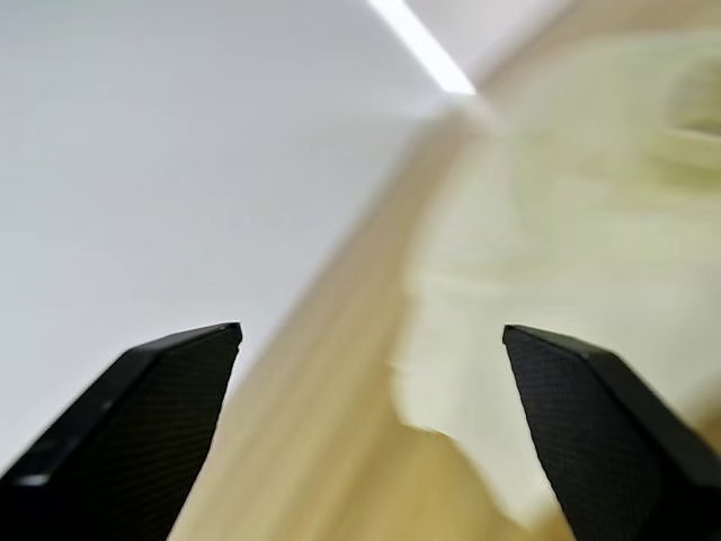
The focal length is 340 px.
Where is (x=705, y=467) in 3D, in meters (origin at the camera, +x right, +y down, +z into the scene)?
(0.045, 0.023, 0.044)

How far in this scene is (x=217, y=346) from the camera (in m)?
0.09

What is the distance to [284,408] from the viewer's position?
47.4 cm

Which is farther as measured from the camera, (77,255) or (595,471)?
(77,255)

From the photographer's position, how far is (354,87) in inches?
28.32

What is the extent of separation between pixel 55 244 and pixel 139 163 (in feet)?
0.61

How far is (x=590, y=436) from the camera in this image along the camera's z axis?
6.3 cm

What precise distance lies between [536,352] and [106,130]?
2.447 ft

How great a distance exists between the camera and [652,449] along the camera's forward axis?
1.93 inches

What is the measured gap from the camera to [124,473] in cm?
5.5

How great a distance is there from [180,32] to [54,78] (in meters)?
0.22

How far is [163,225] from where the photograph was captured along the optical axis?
60.6 centimetres

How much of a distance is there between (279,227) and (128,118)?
11.96 inches

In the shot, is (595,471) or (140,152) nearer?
(595,471)

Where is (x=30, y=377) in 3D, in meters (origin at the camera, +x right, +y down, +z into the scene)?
(-0.530, 0.133, 0.532)

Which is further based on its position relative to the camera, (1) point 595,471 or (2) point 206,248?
(2) point 206,248

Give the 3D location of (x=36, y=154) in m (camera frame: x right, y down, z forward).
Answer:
(-0.533, -0.222, 0.543)

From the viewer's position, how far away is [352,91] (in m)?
0.72

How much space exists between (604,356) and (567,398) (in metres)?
0.01

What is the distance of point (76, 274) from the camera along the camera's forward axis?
564 millimetres

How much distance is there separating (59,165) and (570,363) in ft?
2.50
